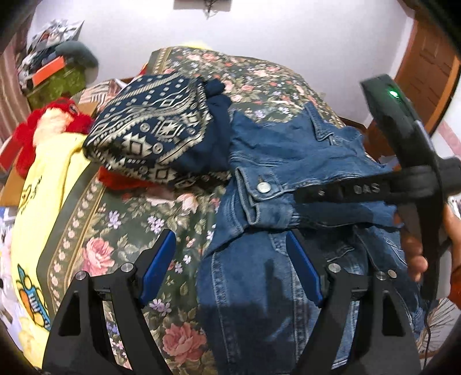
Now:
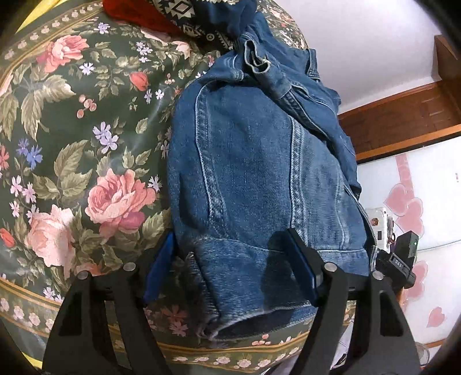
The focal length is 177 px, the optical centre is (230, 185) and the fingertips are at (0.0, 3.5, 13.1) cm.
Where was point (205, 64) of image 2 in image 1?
[212, 214]
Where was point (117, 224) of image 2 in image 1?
[185, 356]
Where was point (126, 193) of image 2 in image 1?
[187, 338]
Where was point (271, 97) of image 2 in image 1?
[277, 230]
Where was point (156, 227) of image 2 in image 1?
[209, 357]
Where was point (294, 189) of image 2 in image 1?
[298, 328]
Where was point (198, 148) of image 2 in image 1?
[219, 316]
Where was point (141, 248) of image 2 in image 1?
[201, 369]
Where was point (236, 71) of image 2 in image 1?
[234, 229]
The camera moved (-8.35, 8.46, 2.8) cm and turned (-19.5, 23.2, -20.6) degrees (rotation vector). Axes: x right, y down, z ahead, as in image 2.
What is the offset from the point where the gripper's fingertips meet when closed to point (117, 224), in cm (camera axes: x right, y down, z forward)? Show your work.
Match in image 1: (185, 356)
Lens distortion: too large to triangulate
Depth: about 11.3 cm
Right of the camera: about -8.7 cm
Down from the camera: about 2.9 cm
Offset = (right, down, depth) - fingertips = (-8.7, 2.9, 11.3) - (0.0, 3.5, 13.1) = (-8.7, -0.6, -1.8) cm
Would the fingertips close on that exact spot? no
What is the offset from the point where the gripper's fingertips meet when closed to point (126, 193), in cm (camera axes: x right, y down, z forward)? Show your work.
Match in image 1: (187, 338)
Lens distortion: too large to triangulate
Depth: about 12.5 cm
Right of the camera: about -8.4 cm
Down from the camera: about 0.7 cm
Offset = (right, down, depth) - fingertips = (-8.4, 0.7, 12.5) - (0.0, 3.5, 13.1) = (-8.4, -2.8, -0.6) cm
Would the fingertips close on that exact spot? no
